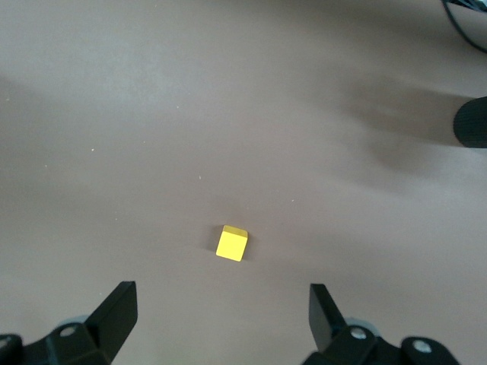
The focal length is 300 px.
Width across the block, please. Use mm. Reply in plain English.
roughly 49 millimeters
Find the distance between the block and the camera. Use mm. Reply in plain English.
Estimated at 562 millimeters.
